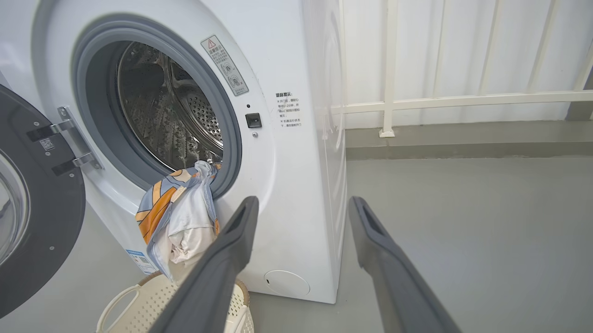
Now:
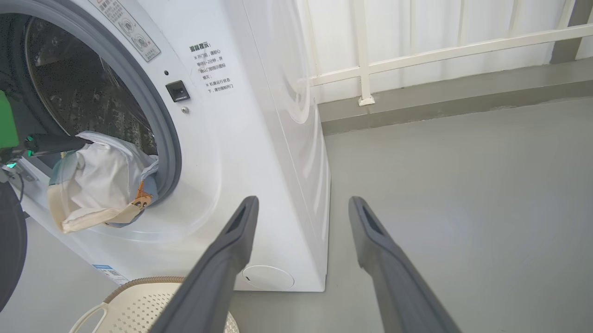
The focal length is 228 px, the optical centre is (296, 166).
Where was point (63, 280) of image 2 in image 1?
[87, 261]
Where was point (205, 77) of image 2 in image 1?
[281, 115]
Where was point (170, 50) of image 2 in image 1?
[258, 92]
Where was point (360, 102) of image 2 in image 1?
[381, 134]
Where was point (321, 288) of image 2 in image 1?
[333, 301]
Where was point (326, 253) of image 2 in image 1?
[339, 270]
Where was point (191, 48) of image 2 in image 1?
[276, 94]
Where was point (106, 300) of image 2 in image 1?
[140, 283]
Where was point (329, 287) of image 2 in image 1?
[339, 301]
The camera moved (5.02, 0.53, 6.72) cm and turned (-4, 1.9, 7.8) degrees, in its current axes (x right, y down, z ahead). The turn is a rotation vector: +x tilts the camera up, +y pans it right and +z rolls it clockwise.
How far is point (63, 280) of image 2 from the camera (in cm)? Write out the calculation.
In image 1: (87, 261)
Lens distortion: too large to triangulate
Depth by eye ≈ 68.3 cm
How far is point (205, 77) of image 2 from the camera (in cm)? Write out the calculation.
In image 1: (281, 115)
Lens distortion: small
Without the rotation = (281, 115) rotated by (4, -1.9, -7.8) degrees = (265, 101)
Disparity in x = 265 - 205 = 60 px
Pixels from centre = 265 - 296 = -31 px
Depth = (focal length × move right - pixels from centre × move ahead) / disparity = (228 × 5.02 - (-31) × 6.72) / 60 = (1144.56 - (-208.32)) / 60 = 1352.88 / 60 = 22.5 cm
